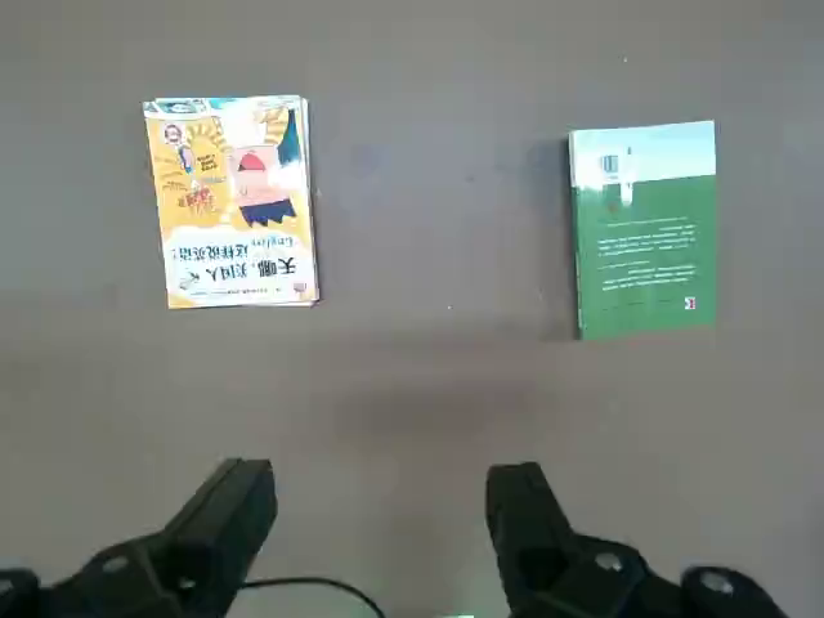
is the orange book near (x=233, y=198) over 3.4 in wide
Yes
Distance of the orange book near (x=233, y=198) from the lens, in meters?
Around 0.568 m
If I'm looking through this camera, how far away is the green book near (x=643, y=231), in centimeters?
Around 58.1 cm
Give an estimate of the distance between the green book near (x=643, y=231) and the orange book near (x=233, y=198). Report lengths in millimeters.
Around 476 mm
